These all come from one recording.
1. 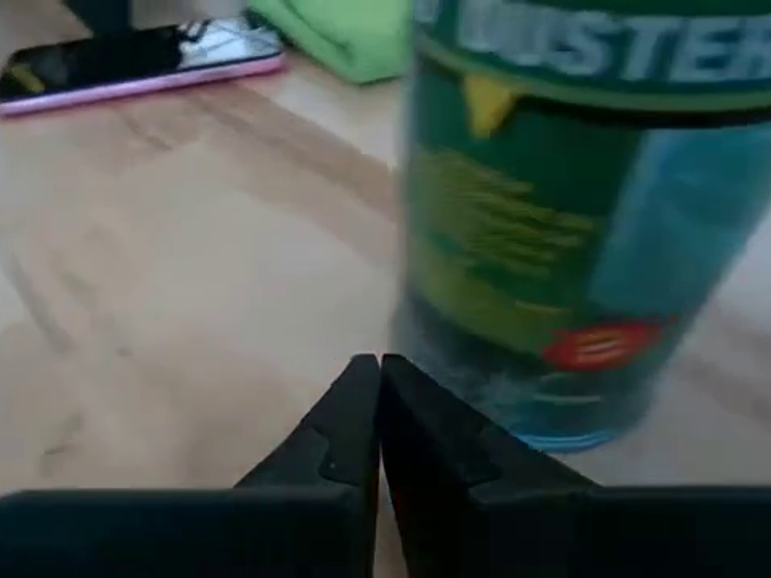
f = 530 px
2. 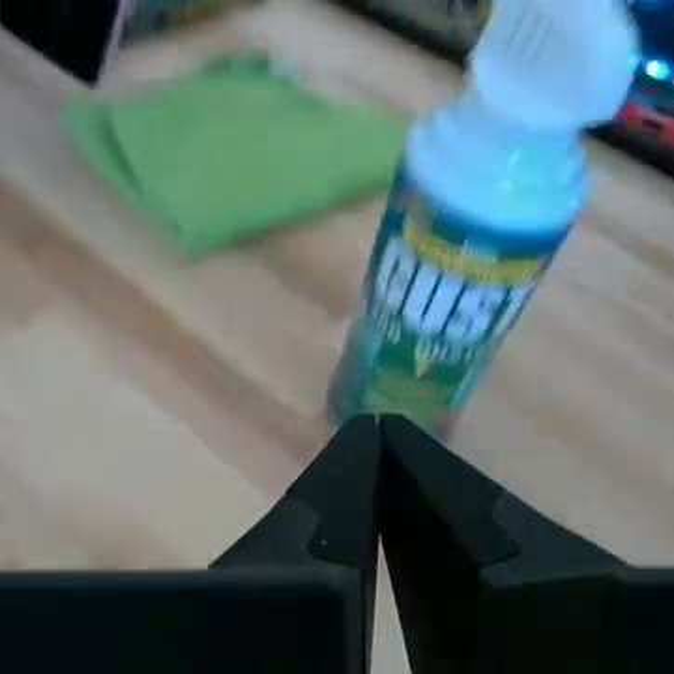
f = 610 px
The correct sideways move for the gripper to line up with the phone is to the left.
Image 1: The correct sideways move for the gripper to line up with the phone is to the left.
